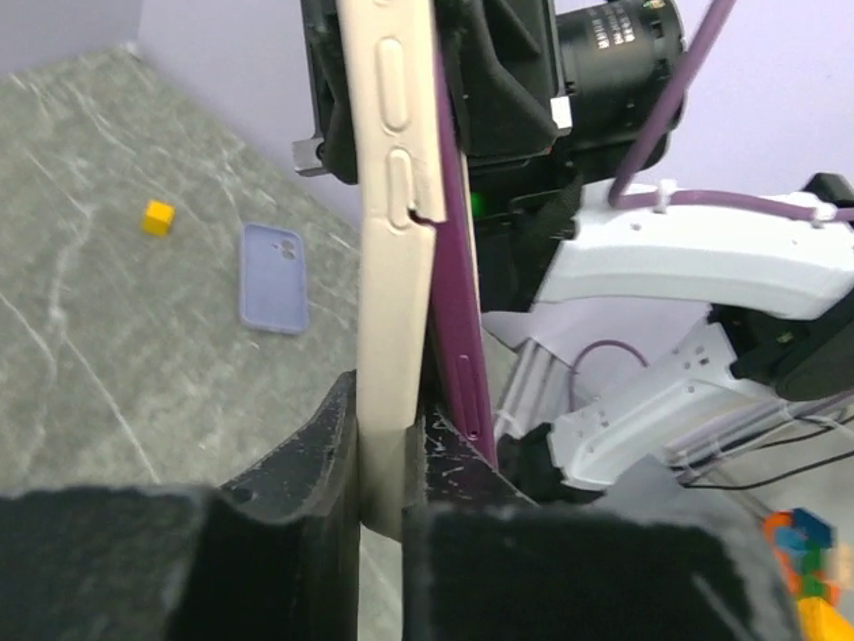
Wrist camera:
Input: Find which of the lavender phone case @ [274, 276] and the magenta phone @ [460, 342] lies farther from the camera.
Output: lavender phone case
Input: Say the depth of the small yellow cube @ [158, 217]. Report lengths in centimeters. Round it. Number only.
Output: 63
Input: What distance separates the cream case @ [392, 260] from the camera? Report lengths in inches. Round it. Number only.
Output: 4
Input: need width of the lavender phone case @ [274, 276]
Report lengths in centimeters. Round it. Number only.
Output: 8
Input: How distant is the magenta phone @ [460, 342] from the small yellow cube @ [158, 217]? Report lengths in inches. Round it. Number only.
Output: 24
